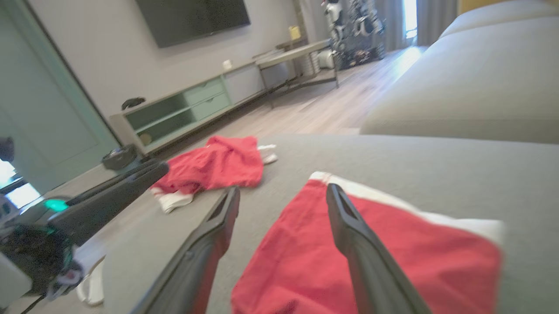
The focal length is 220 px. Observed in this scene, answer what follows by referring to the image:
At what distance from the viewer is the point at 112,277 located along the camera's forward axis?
0.325m

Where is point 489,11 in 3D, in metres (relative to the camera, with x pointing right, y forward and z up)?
(1.521, 1.441, 1.182)

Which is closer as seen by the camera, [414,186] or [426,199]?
[426,199]

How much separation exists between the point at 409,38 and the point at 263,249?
3873mm

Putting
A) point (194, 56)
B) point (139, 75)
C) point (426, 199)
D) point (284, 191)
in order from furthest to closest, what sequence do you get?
point (194, 56), point (139, 75), point (284, 191), point (426, 199)

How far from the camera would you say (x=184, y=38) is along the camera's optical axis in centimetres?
214.9

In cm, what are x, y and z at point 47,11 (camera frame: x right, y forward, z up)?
(-176.6, 148.5, 124.0)

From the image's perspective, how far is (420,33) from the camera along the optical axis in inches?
111.61

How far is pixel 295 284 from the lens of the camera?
0.152 metres

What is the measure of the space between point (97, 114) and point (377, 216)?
8.153 ft

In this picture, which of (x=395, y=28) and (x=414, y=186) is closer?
(x=414, y=186)

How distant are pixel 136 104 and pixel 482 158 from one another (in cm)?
223.3

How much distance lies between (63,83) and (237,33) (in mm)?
1855

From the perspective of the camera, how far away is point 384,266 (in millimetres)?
65

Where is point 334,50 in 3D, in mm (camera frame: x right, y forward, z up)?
(811, 3160, 1842)

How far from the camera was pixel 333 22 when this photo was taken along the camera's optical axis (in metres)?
3.124

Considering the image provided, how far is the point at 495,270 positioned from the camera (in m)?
0.114

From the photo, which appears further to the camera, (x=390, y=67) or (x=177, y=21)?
(x=390, y=67)

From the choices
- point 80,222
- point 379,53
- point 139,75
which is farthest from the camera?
point 379,53

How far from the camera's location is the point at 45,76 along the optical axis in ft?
5.420

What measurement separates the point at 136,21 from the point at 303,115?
5.797ft

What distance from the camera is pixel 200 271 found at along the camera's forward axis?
6.5 cm

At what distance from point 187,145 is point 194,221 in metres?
1.994
